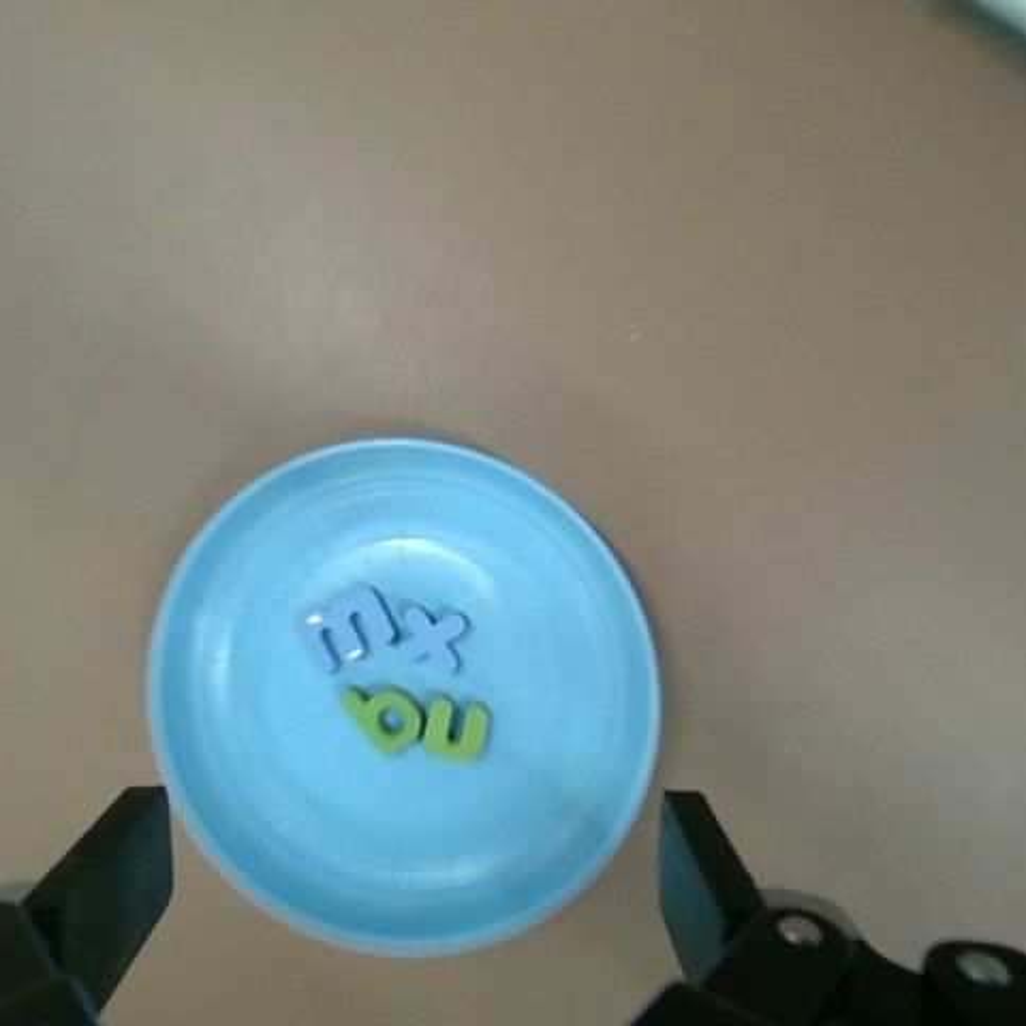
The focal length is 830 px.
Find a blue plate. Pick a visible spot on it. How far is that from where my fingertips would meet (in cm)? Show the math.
Where the fingertips would meet: pixel (414, 835), depth ≈ 16.4 cm
Blue plate: pixel (405, 674), depth ≈ 34.3 cm
Forward = object depth - fingertip depth = 34.3 - 16.4 = 17.9 cm
Right of the fingertips ≈ -1.5 cm
Down from the fingertips ≈ 0.1 cm
Total distance = √(forward² + right² + down²) = √(17.9² + (-1.5)² + 0.1²) = 18.0 cm
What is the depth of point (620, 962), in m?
0.345
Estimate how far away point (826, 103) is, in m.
0.325
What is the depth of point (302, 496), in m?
0.333
